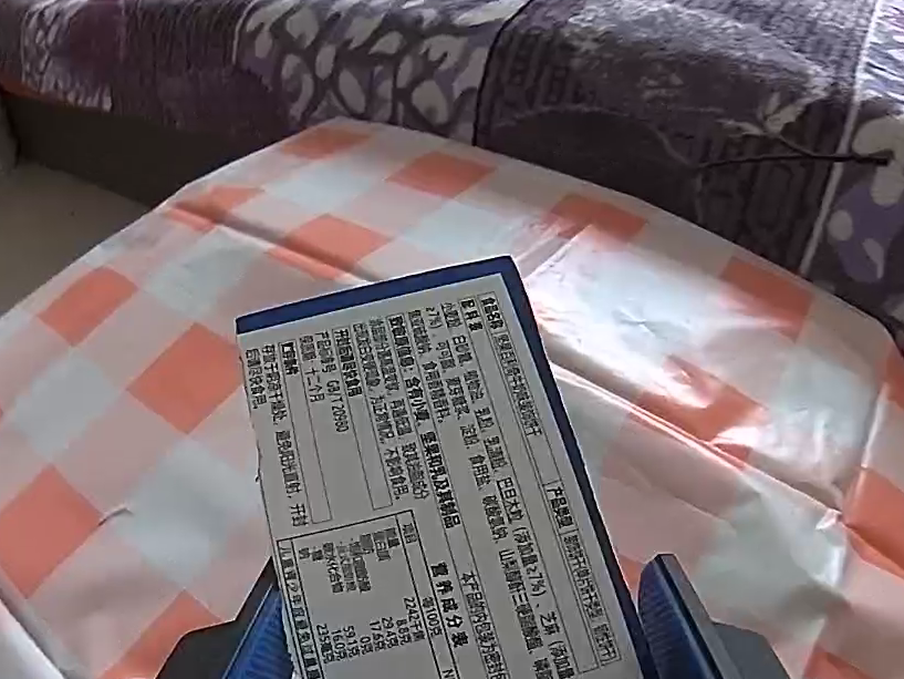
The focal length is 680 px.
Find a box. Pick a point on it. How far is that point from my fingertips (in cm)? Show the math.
Where the fingertips would meet: at (483, 589), depth ~ 12.9 cm
Box: at (474, 670), depth ~ 9.4 cm
Forward = object depth - fingertip depth = 9.4 - 12.9 = -3.5 cm
Right of the fingertips ~ -0.2 cm
Down from the fingertips ~ 0.3 cm
Straight-line distance = sqrt(forward**2 + right**2 + down**2) = sqrt((-3.5)**2 + (-0.2)**2 + 0.3**2) = 3.5 cm
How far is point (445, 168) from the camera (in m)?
0.452
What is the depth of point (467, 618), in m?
0.097
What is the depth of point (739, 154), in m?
0.400
